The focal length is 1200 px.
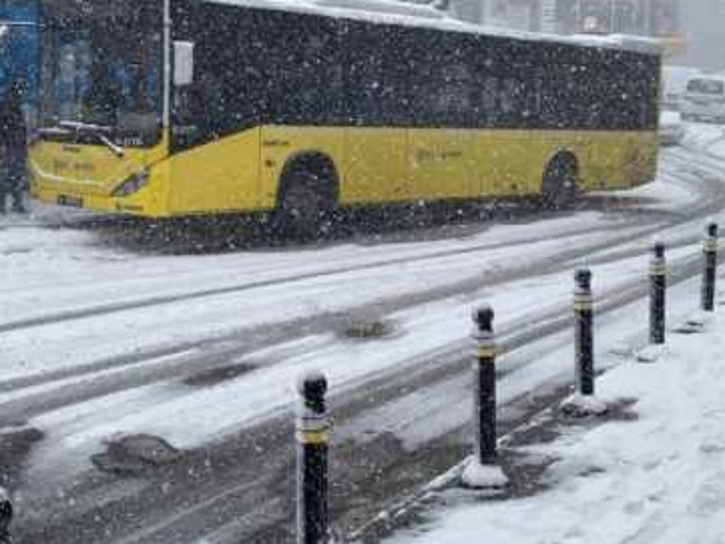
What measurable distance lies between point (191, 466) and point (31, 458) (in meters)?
0.89

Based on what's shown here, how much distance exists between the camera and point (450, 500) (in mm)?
6042

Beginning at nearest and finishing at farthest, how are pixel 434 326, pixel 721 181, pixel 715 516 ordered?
pixel 715 516 < pixel 434 326 < pixel 721 181

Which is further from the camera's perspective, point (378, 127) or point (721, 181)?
point (721, 181)

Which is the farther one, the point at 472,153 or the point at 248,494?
the point at 472,153

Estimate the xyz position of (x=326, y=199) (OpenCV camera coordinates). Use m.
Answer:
(-0.53, -1.05, 17.50)

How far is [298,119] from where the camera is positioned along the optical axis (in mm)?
16741

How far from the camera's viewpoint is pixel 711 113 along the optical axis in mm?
51099

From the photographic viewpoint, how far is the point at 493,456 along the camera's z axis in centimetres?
647

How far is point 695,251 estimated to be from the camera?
16318 millimetres

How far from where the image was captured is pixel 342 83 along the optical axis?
1748 cm

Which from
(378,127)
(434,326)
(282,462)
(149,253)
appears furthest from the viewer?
(378,127)

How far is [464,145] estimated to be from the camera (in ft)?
65.2

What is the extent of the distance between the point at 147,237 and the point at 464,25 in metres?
6.75

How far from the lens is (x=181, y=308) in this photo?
11.3 meters

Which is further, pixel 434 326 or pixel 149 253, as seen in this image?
pixel 149 253

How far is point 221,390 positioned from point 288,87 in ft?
29.2

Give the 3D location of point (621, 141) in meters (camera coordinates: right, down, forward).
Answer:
(5.06, -2.55, 23.44)

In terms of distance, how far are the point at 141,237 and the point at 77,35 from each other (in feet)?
9.35

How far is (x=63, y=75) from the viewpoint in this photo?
51.8 feet

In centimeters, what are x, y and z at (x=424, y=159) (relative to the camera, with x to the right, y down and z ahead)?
(99, -179, 1910)

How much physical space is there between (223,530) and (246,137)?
10.7m

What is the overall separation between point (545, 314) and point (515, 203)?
13.0 meters
